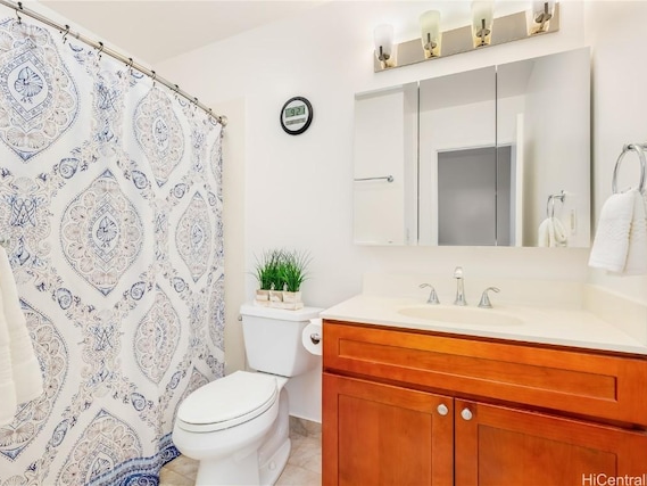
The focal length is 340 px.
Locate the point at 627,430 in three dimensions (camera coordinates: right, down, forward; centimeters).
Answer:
(81, 50, 94)

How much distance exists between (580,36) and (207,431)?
2115 millimetres

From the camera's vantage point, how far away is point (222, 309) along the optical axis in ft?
6.78

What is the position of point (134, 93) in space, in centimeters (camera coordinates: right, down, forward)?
(-84, -66, 149)

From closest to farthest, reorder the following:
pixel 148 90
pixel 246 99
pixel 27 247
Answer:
pixel 27 247 < pixel 148 90 < pixel 246 99

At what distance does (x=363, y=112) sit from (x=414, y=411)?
4.40 feet

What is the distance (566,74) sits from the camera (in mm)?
1375

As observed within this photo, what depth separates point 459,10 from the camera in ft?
5.18

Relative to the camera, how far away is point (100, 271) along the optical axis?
4.36ft

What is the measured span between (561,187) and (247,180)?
1566mm

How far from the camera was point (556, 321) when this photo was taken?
3.91ft

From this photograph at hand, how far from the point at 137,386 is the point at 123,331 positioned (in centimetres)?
26

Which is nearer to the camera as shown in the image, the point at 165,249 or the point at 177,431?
the point at 177,431

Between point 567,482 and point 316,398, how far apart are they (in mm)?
1137

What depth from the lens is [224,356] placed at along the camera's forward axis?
2099 mm

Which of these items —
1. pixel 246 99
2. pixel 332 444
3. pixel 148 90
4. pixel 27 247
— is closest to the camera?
pixel 27 247

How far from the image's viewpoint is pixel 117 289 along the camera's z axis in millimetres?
1393

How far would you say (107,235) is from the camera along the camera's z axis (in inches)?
53.5

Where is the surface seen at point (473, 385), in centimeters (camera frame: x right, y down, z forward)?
(47, 45, 110)

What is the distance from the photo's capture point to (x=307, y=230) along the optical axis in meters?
1.89

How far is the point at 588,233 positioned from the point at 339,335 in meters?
1.03

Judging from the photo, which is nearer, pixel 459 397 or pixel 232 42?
pixel 459 397
